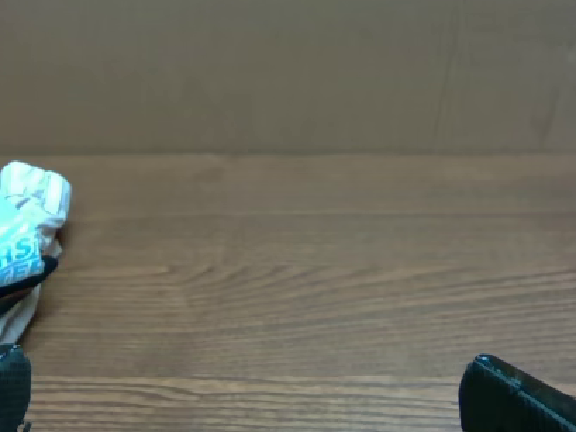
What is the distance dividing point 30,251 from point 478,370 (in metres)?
0.265

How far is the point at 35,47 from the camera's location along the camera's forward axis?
21.21 inches

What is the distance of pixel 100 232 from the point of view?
0.441 meters

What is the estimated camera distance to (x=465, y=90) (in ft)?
1.943

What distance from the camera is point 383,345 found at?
33.0cm

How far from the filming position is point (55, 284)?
0.371m

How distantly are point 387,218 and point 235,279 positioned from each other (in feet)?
0.594

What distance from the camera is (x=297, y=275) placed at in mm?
394

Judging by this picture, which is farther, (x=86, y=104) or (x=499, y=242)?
(x=86, y=104)

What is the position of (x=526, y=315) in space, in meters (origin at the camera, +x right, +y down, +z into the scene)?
(0.180, 0.076, 0.362)

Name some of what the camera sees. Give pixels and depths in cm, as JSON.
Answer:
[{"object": "brown cardboard wall", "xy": [248, 55], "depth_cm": 55.6}]

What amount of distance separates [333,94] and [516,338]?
0.361 meters

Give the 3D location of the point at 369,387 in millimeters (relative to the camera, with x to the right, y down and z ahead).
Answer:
(51, 110, 298)

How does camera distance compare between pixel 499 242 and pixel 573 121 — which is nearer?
pixel 499 242

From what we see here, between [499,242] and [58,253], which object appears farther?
[499,242]

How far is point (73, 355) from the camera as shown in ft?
1.010

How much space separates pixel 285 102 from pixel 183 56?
139 mm

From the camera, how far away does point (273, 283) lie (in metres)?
0.384
